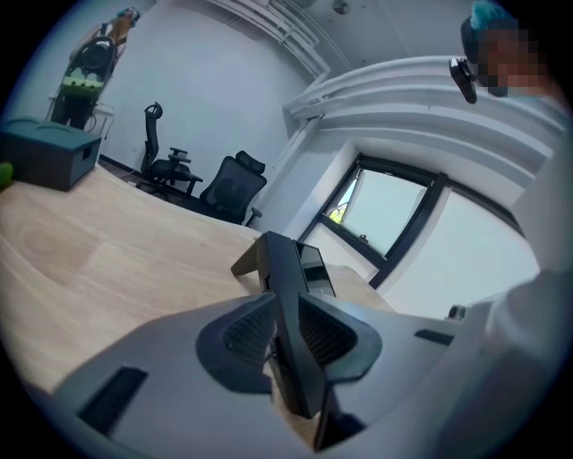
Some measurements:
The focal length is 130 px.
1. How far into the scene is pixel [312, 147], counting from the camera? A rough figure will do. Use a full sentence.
The range from the camera to pixel [312, 147] is 163 centimeters.
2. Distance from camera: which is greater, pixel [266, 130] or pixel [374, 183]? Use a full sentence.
Of pixel [266, 130] and pixel [374, 183], the camera is farther from pixel [266, 130].
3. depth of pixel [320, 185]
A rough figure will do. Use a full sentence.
Seen from the camera, pixel [320, 185] lies at a depth of 133 centimeters.
